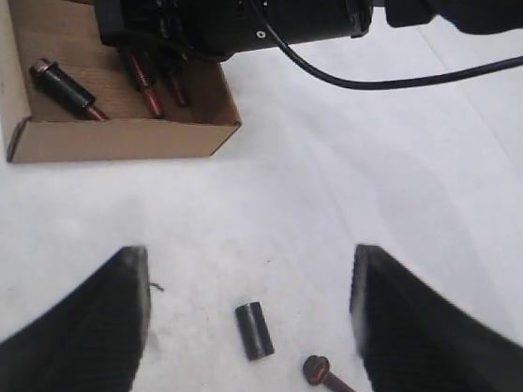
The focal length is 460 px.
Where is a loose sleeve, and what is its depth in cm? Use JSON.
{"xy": [254, 330], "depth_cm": 29.5}
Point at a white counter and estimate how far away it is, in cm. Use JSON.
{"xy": [397, 181], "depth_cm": 47.8}
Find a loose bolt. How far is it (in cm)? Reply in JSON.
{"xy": [322, 376], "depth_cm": 30.5}
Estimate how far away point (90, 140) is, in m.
0.287
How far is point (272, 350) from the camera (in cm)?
29.5
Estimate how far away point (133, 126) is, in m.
0.287
